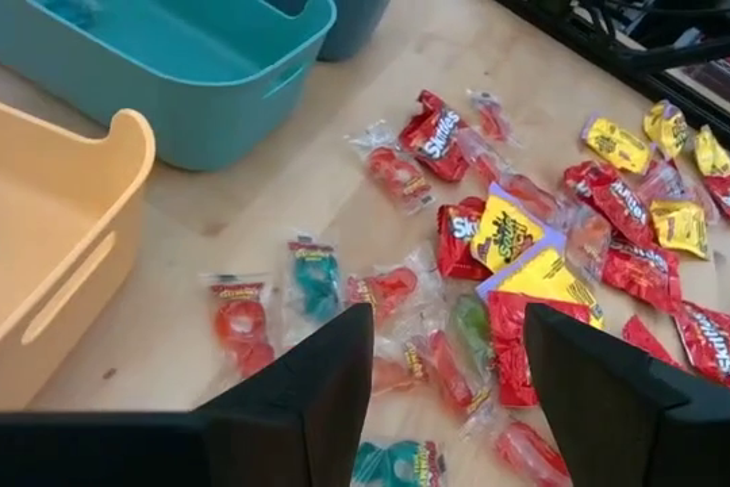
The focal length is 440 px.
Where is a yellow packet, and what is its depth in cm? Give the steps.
Pixel: (613, 142)
Endpoints: (585, 125), (648, 165)
Apparent size = √((648 − 585)² + (165 − 125)²) = 75 px
Physical size ≈ 8.0 cm
Depth = focal length × physical size / apparent size = 440 × 8.0 / 75 = 46.9 cm
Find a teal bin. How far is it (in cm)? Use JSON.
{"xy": [195, 61], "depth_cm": 31.2}
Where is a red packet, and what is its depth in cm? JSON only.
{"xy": [711, 332], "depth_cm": 35.3}
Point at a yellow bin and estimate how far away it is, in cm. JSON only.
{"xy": [57, 180], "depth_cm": 20.8}
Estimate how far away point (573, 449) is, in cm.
8.1
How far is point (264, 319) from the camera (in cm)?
23.0
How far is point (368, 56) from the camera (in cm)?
40.6
